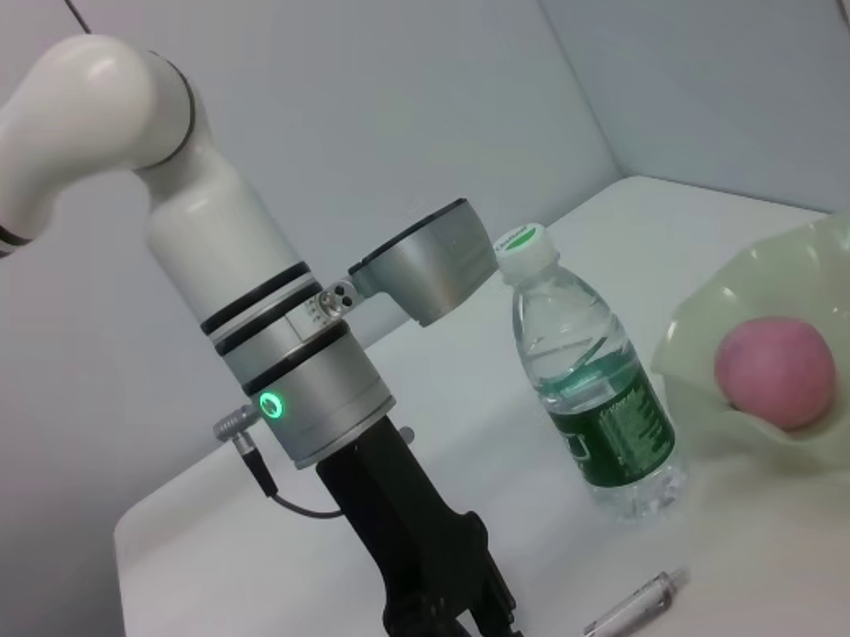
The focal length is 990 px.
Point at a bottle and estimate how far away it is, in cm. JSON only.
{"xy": [596, 400], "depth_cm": 52.8}
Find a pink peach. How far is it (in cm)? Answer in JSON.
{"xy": [773, 369], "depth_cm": 54.0}
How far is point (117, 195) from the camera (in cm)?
85.1
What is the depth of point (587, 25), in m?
0.91
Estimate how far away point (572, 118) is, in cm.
100.6
